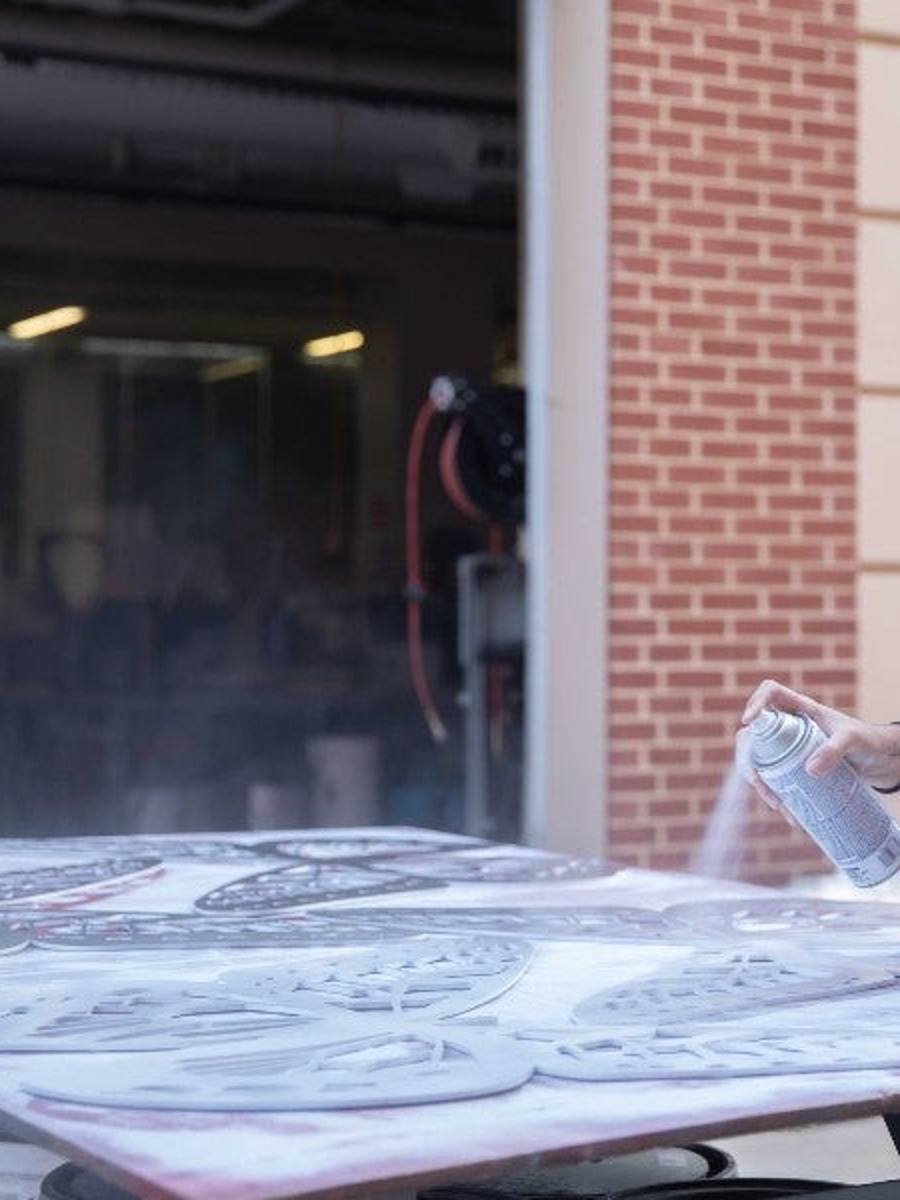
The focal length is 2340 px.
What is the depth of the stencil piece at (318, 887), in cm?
350.8
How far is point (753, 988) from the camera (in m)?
2.500
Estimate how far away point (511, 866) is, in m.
3.766
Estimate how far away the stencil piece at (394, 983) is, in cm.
255.5
